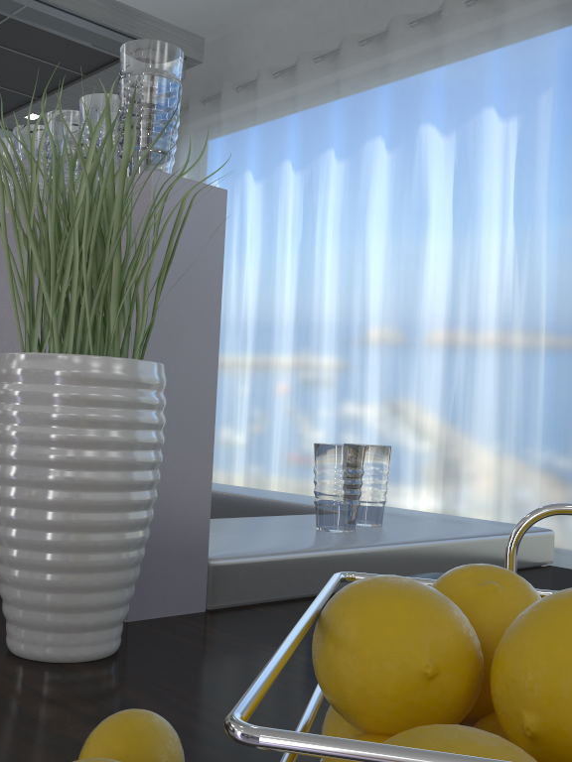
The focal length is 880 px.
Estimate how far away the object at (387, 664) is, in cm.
28.3
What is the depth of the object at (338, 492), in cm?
121.7
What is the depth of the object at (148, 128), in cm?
97.4
